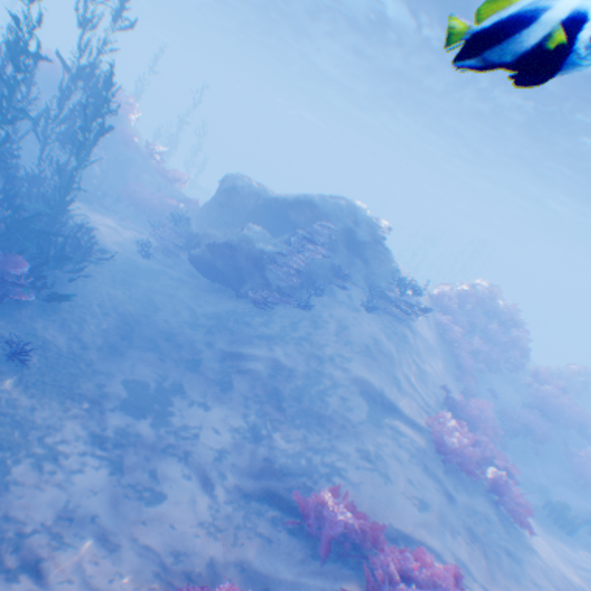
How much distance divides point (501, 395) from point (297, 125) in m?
68.5

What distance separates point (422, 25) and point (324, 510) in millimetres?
22267

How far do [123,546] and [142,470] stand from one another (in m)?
1.49

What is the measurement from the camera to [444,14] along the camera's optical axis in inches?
863

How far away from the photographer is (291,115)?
74218mm

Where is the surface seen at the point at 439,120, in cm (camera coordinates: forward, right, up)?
(3745, 952, 1185)

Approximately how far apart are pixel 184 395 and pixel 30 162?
13445 mm

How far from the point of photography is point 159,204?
68.4ft

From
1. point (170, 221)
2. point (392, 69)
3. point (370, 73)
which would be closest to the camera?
point (170, 221)

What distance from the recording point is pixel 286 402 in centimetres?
1100

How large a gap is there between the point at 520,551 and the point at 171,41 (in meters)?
67.5

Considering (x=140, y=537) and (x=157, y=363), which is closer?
(x=140, y=537)

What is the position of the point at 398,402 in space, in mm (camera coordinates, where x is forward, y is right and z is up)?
(12975, 2528, -2760)

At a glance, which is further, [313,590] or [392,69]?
[392,69]

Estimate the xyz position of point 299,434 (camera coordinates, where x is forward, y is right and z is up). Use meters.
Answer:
(10.41, 0.03, -2.97)

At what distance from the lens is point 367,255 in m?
16.1

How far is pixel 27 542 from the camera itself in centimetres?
629

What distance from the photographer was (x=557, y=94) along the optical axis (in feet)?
78.8

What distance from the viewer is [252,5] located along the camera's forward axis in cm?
3302

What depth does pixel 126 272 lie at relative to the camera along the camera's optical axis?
1353 centimetres

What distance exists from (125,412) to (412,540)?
5898 millimetres

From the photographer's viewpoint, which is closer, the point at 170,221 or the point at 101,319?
the point at 101,319

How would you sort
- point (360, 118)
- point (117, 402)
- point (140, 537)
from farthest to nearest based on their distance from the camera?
point (360, 118) → point (117, 402) → point (140, 537)
